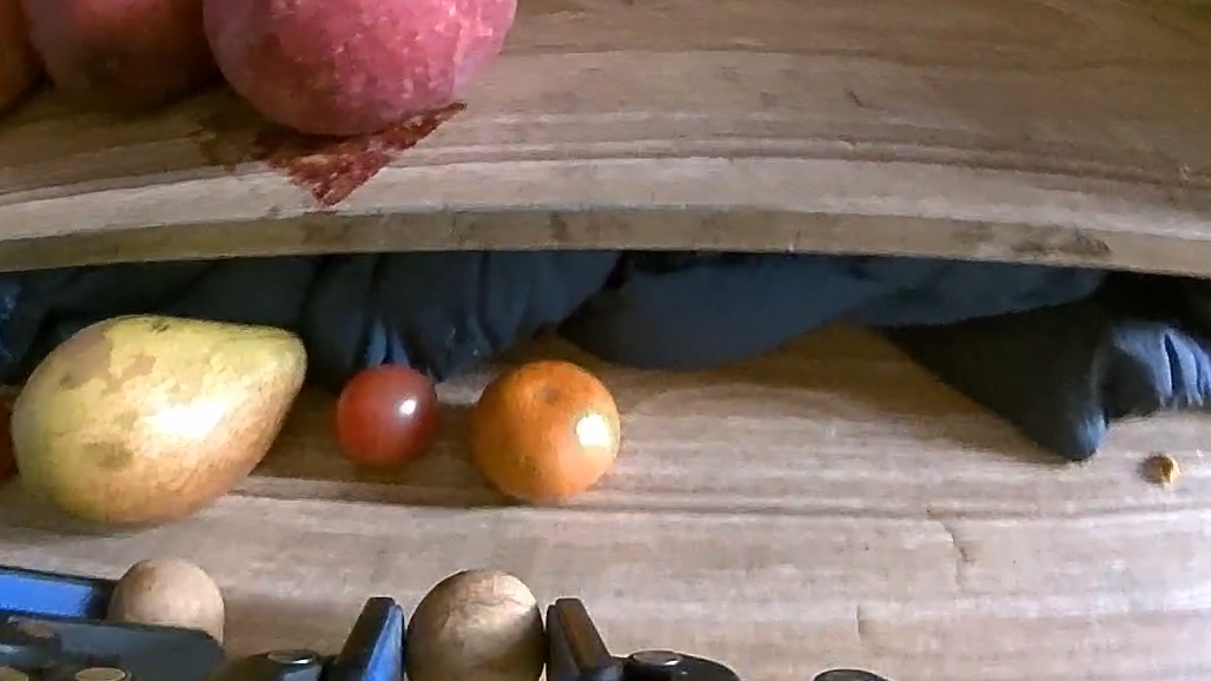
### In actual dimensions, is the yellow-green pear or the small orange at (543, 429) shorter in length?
small orange

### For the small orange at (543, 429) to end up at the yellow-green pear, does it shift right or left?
left

